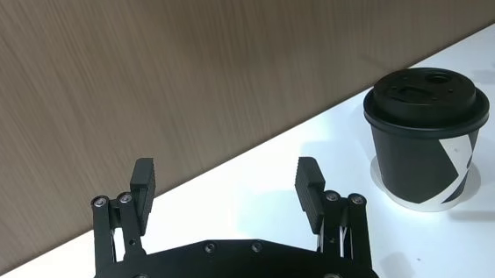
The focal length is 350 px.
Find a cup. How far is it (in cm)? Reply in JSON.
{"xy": [426, 113], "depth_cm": 25.6}
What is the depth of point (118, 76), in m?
0.363
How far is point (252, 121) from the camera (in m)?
0.454
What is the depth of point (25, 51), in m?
0.320
